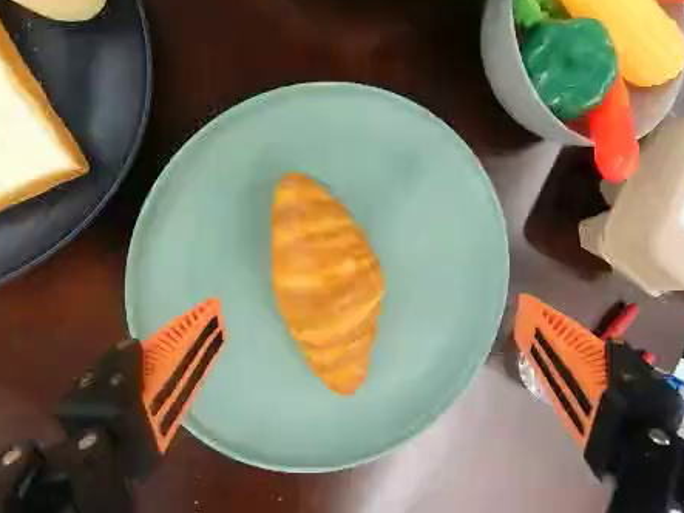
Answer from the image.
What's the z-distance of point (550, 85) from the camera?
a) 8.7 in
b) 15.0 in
a)

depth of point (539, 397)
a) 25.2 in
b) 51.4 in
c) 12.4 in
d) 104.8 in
c)

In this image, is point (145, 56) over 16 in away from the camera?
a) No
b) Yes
a)

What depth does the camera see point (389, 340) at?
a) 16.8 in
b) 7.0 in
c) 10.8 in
c)

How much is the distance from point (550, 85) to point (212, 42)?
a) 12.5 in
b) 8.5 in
b)

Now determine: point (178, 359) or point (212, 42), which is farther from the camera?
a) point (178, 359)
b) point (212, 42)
b)

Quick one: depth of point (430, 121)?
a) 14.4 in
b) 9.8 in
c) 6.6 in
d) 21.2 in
b)

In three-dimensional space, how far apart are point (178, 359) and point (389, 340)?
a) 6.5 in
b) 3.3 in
a)

